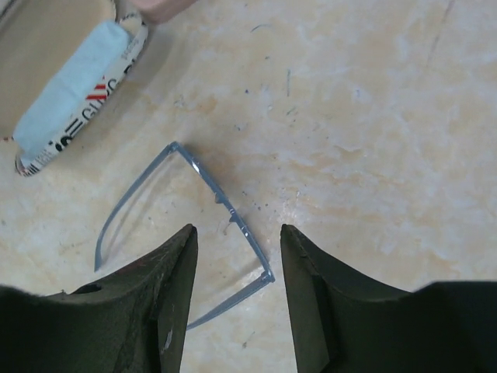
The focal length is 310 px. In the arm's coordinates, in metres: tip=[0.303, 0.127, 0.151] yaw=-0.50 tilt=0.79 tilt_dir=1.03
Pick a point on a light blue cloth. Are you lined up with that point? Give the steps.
Light blue cloth: pixel (70, 87)
Where the gripper would land, going straight down: (236, 197)
Offset right in the image ≈ -0.146 m
Offset up in the image ≈ 0.097 m
Image right, in the arm's axes = (cos(yaw), sin(yaw)) = (cos(-0.50), sin(-0.50)) = (0.878, -0.479)
Image up, in the arm's axes = (-sin(yaw), cos(yaw)) = (0.479, 0.878)
Move = offset right × image right + offset up × image up = -0.146 × (0.878, -0.479) + 0.097 × (0.479, 0.878) = (-0.082, 0.155) m
New position = tip + move = (0.303, 0.127) + (-0.082, 0.155) = (0.221, 0.282) m
Length of the move = √((-0.082)² + 0.155²) = 0.175 m
Lined up (within 0.02 m)? 0.175 ≥ 0.02, so no
